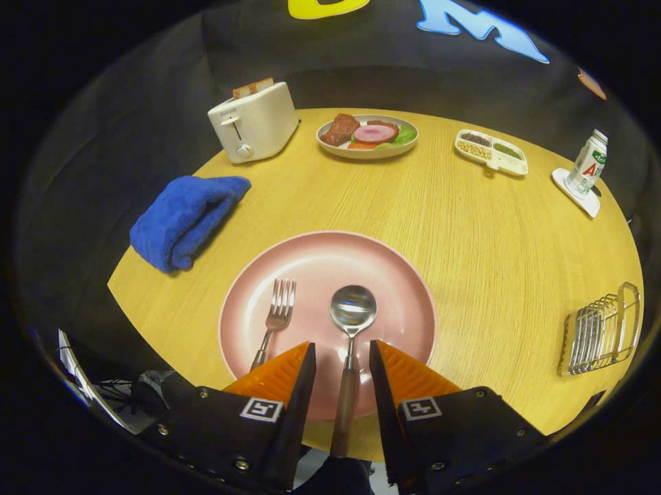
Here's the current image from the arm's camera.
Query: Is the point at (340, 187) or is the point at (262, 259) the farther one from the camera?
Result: The point at (340, 187)
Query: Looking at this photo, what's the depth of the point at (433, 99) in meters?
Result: 0.452 m
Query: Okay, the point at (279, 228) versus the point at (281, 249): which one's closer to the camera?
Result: The point at (281, 249)
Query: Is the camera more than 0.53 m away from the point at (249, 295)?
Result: No
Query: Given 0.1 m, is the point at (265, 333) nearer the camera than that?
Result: No
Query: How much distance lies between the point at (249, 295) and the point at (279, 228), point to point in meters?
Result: 0.112 m
